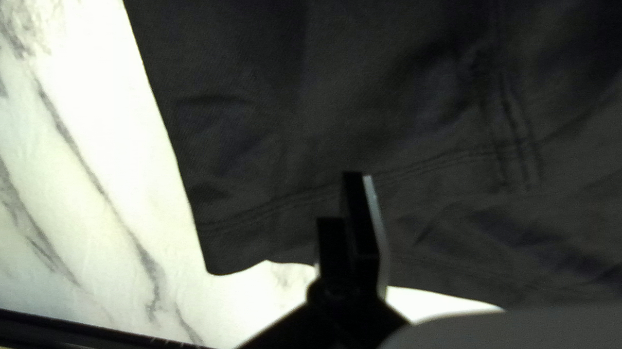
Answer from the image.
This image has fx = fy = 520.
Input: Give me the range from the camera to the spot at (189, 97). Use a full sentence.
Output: In camera coordinates, the spot at (189, 97) has a depth of 183 mm.
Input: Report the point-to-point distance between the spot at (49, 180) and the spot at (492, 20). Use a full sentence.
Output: Measured point to point, the spot at (49, 180) and the spot at (492, 20) are 183 mm apart.
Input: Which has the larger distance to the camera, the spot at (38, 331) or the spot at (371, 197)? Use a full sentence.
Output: In terms of distance to the camera, between the spot at (38, 331) and the spot at (371, 197) the larger belongs to the spot at (38, 331).
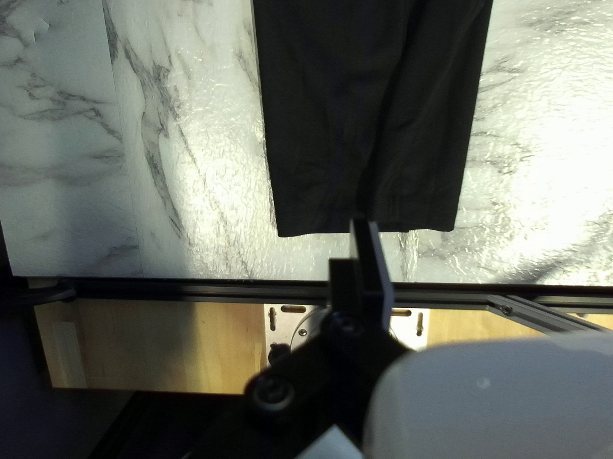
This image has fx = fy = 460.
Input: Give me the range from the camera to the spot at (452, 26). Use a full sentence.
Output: In camera coordinates, the spot at (452, 26) has a depth of 414 mm.
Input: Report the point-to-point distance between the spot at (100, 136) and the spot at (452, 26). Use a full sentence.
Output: Measured point to point, the spot at (100, 136) and the spot at (452, 26) are 357 mm apart.
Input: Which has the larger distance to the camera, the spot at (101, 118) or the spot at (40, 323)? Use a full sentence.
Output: In terms of distance to the camera, between the spot at (101, 118) and the spot at (40, 323) the larger belongs to the spot at (40, 323).
